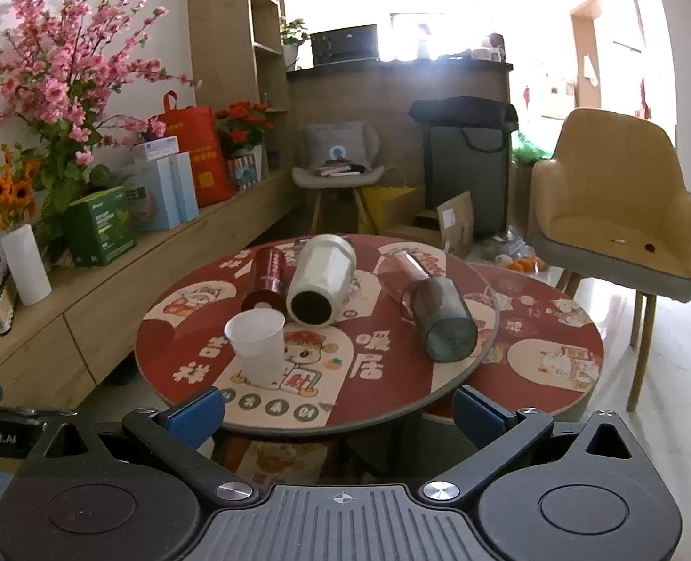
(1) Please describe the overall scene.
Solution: A two-finger gripper faces a round table with a red, cartoon-patterned surface, on which several cups and similar containers are placed, some of them lying on their sides. To the left, a wooden cabinet holds flowers, boxes and a red bag. Chairs, a cardboard box and a bright window area appear in the background.
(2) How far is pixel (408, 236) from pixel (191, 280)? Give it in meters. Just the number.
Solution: 1.185
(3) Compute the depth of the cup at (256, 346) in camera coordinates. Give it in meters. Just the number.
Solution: 0.340
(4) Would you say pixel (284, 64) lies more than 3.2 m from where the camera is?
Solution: No.
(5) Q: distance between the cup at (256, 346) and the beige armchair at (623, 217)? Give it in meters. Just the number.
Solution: 1.170
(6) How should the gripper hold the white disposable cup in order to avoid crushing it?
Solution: Gently, with light force on its sides.
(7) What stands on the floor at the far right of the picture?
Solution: A tan chair with a curved back.
